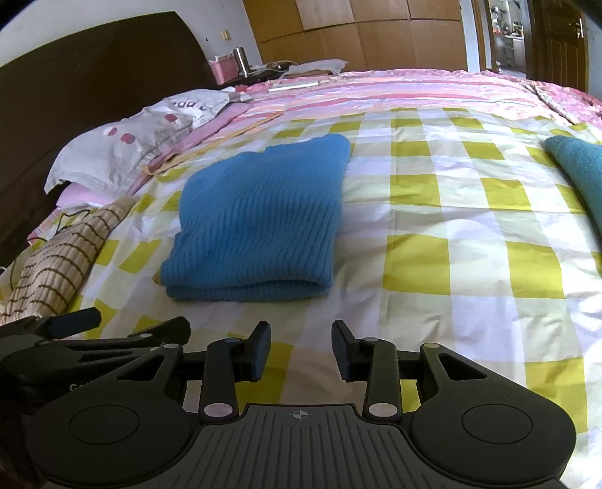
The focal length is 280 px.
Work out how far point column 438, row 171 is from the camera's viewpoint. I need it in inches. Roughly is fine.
Roughly 12 in.
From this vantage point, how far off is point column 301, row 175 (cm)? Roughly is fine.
Roughly 26 cm.
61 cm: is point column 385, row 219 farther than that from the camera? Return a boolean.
False
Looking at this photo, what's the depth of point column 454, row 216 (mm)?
Roughly 243 mm.
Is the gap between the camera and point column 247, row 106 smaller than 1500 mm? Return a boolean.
True
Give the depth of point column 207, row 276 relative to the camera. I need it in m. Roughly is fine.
Roughly 0.22 m.
